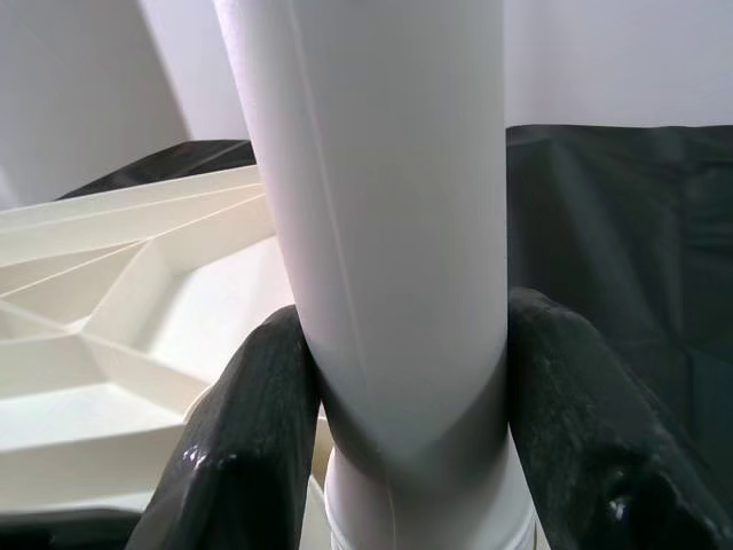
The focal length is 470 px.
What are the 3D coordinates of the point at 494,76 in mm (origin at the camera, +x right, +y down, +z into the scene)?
(17, -25, 61)

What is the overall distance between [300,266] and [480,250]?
0.083ft

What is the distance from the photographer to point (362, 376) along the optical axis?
69 mm

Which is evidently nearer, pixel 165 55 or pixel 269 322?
pixel 269 322

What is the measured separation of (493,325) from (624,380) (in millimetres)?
18

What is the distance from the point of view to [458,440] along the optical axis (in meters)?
0.07

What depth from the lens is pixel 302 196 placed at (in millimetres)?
61

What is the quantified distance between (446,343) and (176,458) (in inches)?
1.56

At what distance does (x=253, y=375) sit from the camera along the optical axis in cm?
6.8

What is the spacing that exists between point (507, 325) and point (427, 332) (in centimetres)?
2.0

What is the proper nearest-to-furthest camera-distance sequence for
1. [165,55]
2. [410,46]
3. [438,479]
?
[410,46], [438,479], [165,55]

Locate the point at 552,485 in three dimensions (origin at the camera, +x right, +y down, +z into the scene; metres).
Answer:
(0.026, 0.030, 0.065)

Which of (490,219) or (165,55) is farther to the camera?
(165,55)

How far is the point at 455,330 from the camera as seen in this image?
0.07 m

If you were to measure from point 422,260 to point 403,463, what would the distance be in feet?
0.12

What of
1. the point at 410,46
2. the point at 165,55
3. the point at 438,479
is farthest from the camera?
the point at 165,55

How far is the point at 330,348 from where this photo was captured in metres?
0.07

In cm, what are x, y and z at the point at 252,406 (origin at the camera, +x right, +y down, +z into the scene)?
(-1.6, 1.8, 6.3)

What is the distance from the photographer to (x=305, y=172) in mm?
60

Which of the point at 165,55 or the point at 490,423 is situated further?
the point at 165,55

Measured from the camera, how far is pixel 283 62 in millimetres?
56

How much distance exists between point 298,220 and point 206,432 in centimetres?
3.0

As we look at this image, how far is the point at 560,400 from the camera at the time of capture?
6.3cm
